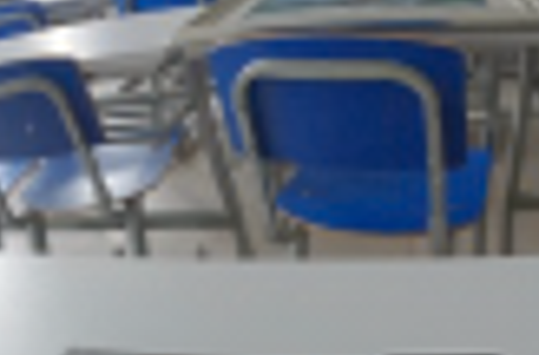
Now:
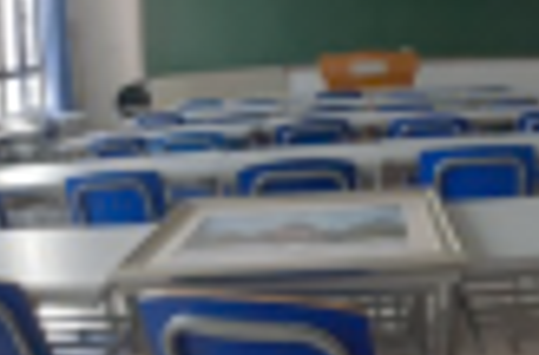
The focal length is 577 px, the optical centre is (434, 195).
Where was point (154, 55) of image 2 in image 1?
out of view
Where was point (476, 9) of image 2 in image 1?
out of view
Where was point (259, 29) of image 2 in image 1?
out of view
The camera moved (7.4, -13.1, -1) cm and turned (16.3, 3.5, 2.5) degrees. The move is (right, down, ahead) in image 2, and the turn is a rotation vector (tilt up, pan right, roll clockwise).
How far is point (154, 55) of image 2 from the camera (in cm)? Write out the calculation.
Match in image 1: out of view, so can't triangulate
Depth by eye ≈ 612.8 cm
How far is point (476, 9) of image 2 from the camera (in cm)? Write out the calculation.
Match in image 1: out of view, so can't triangulate
Depth by eye ≈ 669.2 cm
